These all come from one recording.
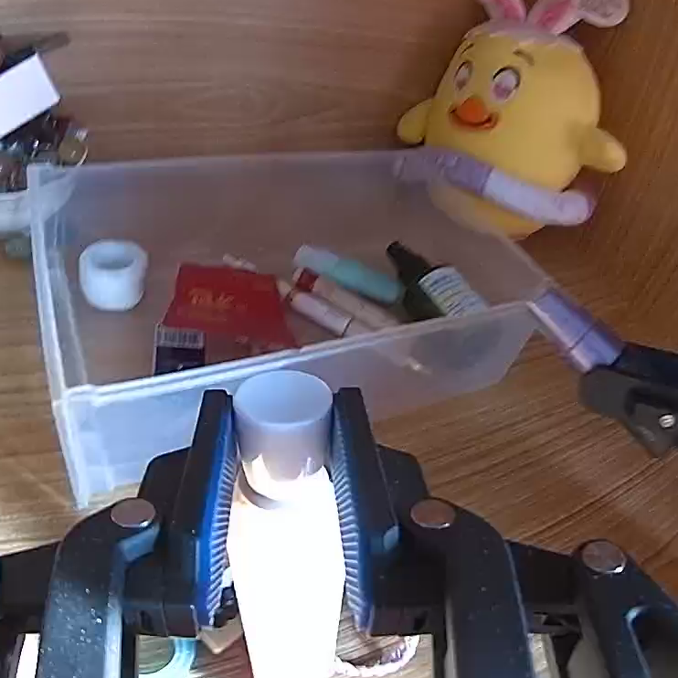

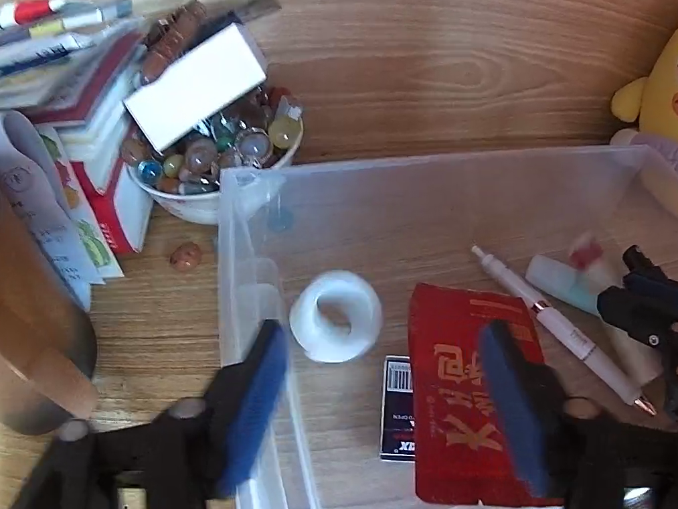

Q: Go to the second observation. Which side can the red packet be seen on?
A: right
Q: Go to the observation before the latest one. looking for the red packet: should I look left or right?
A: left
